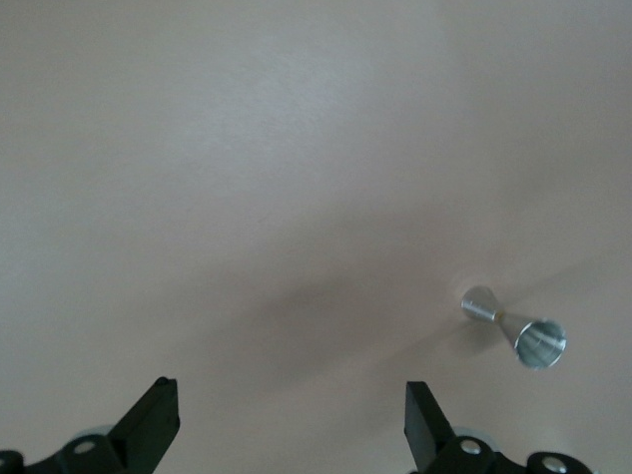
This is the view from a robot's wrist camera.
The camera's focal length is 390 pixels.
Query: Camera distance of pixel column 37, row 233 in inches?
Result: Relative to the camera, pixel column 37, row 233 sits at a depth of 15.2 inches.
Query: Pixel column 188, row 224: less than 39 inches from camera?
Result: yes
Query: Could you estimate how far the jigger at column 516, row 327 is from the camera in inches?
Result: The jigger at column 516, row 327 appears at a camera distance of 13.9 inches.
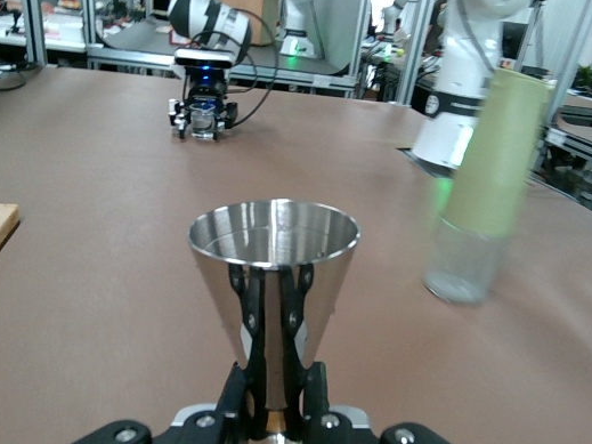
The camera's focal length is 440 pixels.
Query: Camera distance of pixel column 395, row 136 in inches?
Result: Relative to the camera, pixel column 395, row 136 sits at a depth of 44.6 inches.
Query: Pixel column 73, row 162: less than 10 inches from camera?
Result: no
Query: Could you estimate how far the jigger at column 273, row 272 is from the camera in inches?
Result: The jigger at column 273, row 272 appears at a camera distance of 4.0 inches.
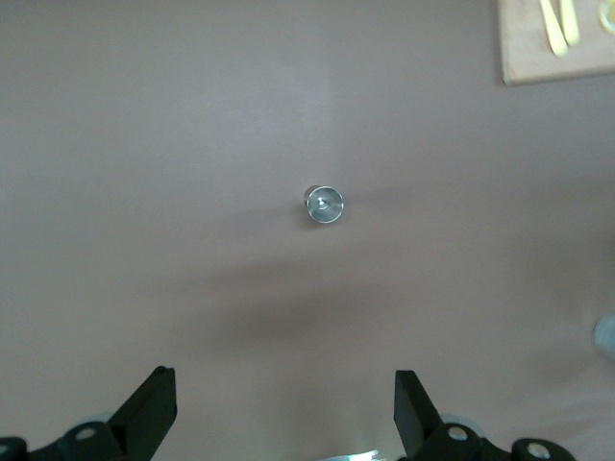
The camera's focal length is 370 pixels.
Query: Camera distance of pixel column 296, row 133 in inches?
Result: Relative to the camera, pixel column 296, row 133 sits at a depth of 22.7 inches.
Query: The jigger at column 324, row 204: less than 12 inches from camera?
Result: no
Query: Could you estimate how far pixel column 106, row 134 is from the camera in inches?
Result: Pixel column 106, row 134 appears at a camera distance of 21.6 inches.
